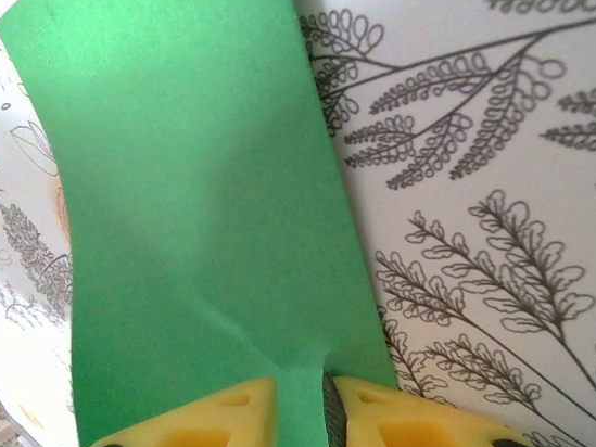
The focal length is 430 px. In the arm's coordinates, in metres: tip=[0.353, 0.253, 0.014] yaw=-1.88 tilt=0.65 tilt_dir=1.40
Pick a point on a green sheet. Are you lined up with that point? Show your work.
Green sheet: pixel (219, 271)
Going straight down, the gripper lands at: (312, 387)
Offset right in the picture ≈ -0.025 m
Offset up in the picture ≈ 0.021 m
Picture right, in the arm's axes = (cos(yaw), sin(yaw)) = (cos(-1.88), sin(-1.88)) = (-0.304, -0.953)
Picture up, in the arm's axes = (-sin(yaw), cos(yaw)) = (0.953, -0.304)
Move = offset right · picture right + offset up · picture up = -0.025 · (-0.304, -0.953) + 0.021 · (0.953, -0.304) = (0.028, 0.017) m
Target = tip + move = (0.353, 0.253) + (0.028, 0.017) = (0.381, 0.270) m
Length of the move = √(0.028² + 0.017²) = 0.033 m
Lined up (within 0.02 m)? 0.033 ≥ 0.02, so no
